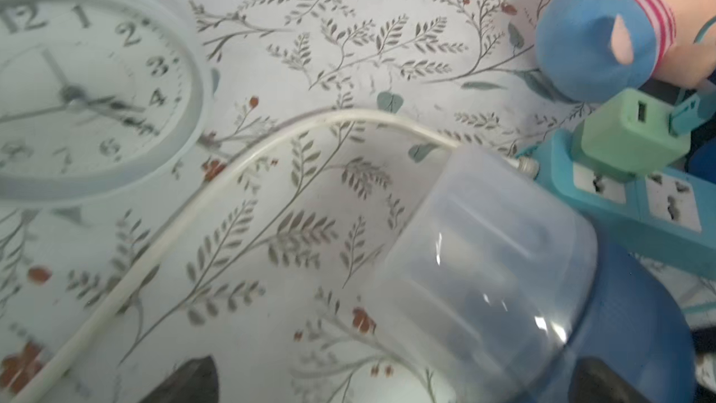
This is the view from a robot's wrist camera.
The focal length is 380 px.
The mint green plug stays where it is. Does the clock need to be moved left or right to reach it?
right

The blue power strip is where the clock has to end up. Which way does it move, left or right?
right

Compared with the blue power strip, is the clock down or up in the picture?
up

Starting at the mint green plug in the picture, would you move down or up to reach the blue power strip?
down

